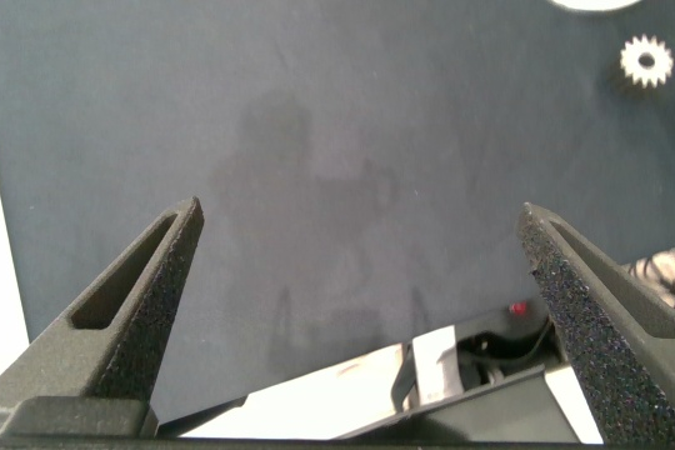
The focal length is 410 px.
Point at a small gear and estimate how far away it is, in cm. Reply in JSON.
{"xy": [646, 61], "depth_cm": 33.9}
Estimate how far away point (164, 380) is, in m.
0.328
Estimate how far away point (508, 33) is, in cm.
37.0
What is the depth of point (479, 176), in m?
0.350
